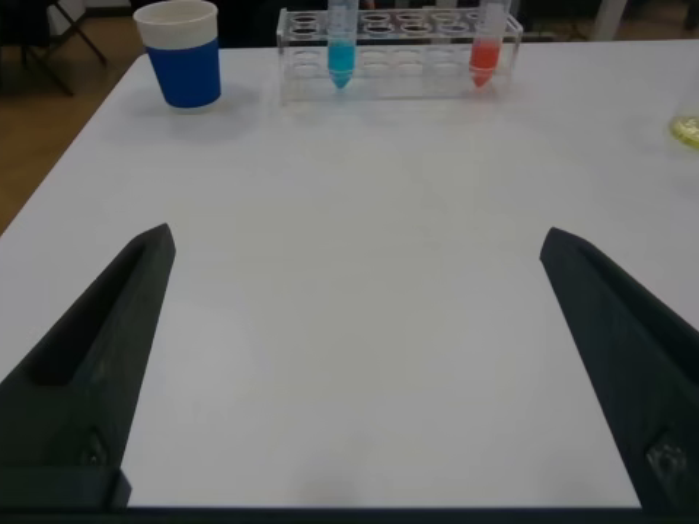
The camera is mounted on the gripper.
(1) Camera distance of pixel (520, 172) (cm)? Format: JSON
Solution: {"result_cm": 40.5}
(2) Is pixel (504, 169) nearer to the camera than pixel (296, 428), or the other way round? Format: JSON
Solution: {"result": "pixel (296, 428)"}
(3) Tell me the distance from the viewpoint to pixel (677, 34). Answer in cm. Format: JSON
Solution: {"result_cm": 270.3}
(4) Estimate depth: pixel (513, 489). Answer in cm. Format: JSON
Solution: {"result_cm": 21.9}
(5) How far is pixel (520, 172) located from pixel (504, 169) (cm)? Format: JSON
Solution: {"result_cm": 1.3}
